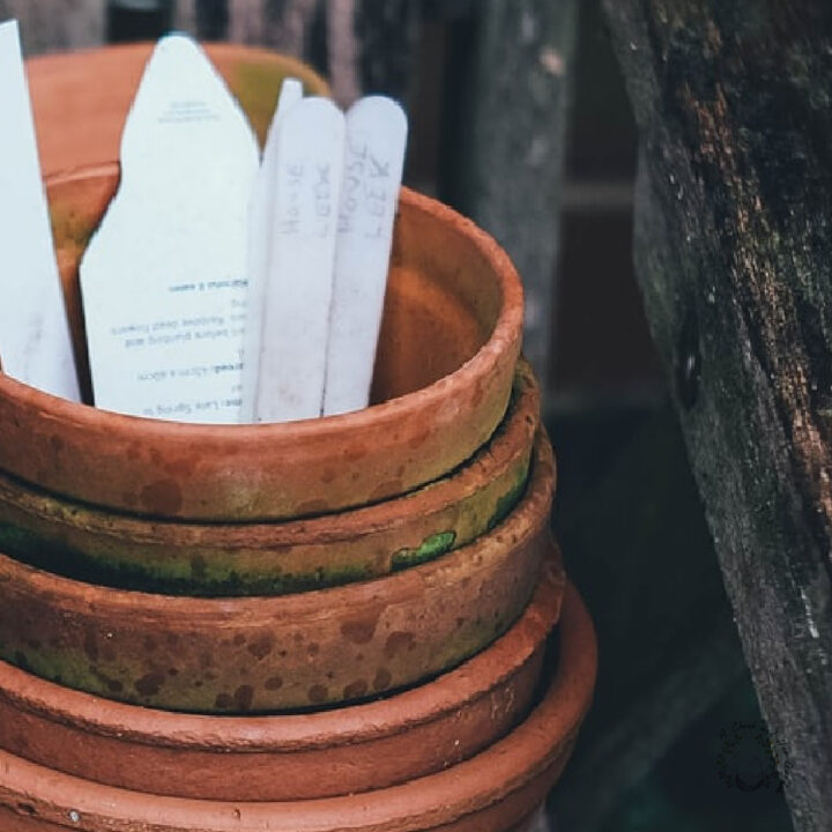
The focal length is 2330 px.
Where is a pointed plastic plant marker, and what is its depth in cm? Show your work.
Pixel: (175, 250)
Edge pixels: (161, 416), (188, 38)
Apparent size = sqrt((188 - 161)^2 + (416 - 38)^2) = 379 px
Physical size ≈ 10.0 cm
Depth = focal length * physical size / apparent size = 2330 * 10.0 / 379 = 61.5 cm
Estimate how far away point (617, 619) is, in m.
0.777
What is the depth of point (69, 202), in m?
0.605
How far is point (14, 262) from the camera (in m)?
0.591
